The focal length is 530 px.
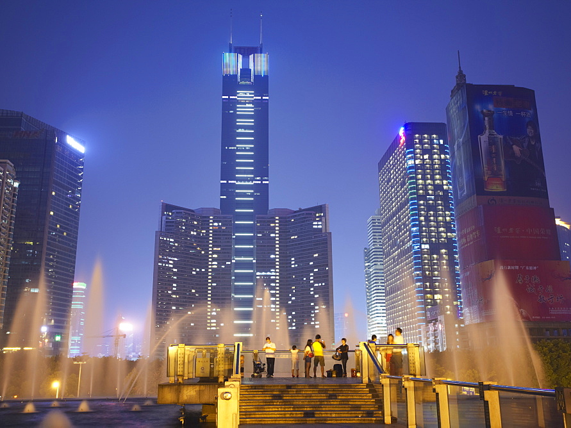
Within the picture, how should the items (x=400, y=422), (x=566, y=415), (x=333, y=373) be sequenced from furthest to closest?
(x=333, y=373) → (x=400, y=422) → (x=566, y=415)

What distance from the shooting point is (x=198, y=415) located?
97.4 feet

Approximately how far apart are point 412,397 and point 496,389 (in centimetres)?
492

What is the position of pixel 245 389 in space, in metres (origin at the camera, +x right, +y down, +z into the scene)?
(-1.49, 6.60, 19.82)

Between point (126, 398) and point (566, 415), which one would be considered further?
point (126, 398)

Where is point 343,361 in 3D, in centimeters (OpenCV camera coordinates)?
(286, 727, 2609)

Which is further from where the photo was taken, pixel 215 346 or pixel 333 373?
pixel 333 373

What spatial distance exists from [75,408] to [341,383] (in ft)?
84.2

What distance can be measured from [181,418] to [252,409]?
8694 millimetres

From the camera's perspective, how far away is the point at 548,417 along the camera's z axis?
8.03 meters

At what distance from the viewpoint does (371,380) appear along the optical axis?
20.7m

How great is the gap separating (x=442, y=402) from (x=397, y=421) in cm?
577

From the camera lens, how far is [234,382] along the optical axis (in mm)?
12244

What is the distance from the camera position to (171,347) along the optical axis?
21972 millimetres

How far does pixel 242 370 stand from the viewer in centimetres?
2448

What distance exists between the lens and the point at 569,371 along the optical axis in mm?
77419

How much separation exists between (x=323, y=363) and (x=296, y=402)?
683 cm

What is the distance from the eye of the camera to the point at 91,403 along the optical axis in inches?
1769

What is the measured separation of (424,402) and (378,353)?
30.7 ft

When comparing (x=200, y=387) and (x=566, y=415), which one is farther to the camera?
(x=200, y=387)

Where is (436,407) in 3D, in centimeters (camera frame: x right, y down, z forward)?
(333, 429, 1175)

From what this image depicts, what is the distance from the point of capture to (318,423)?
17.6 m

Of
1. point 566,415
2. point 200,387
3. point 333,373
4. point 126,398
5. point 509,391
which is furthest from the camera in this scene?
point 126,398
